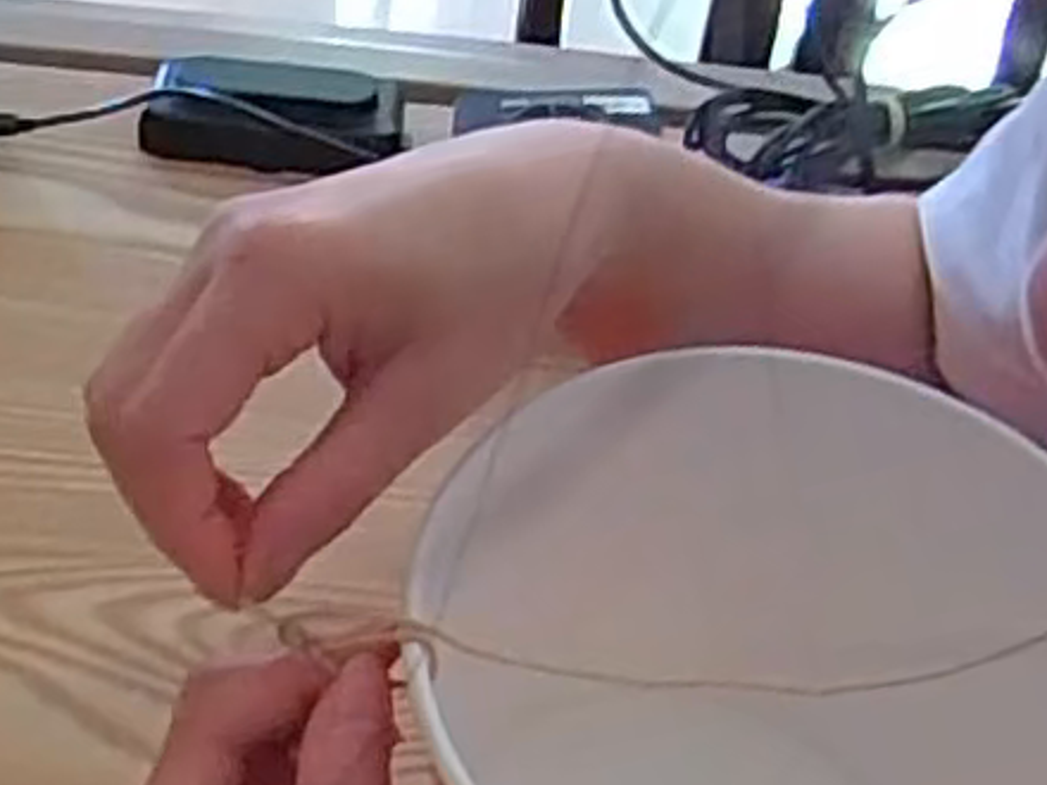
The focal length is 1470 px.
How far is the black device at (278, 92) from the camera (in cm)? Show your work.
Opposite edges: (141, 112), (403, 135)
Actual size ≈ 11.0 cm
Size in pixels = sqrt((403 - 141)^2 + (135 - 112)^2) = 263 px
Distance from the camera = focal length * actual size / size in pixels = 1470 * 11.0 / 263 = 61.5 cm
